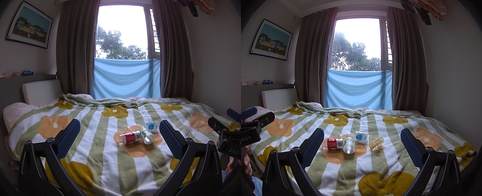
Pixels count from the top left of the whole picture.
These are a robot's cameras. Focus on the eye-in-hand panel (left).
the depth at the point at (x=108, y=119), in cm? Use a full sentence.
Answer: The point at (x=108, y=119) sits 74.5 centimetres from the camera.
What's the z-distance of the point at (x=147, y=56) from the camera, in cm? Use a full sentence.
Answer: From where the picture was taken, the point at (x=147, y=56) is about 139.1 centimetres away.
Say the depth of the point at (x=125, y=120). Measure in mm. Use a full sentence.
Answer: In this image, the depth of the point at (x=125, y=120) is roughly 729 millimetres.
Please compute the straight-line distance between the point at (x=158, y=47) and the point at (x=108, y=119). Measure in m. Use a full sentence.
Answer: The point at (x=158, y=47) and the point at (x=108, y=119) are 1.390 metres apart.
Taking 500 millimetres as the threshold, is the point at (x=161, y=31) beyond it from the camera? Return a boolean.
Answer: true
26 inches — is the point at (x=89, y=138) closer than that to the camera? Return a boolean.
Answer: true
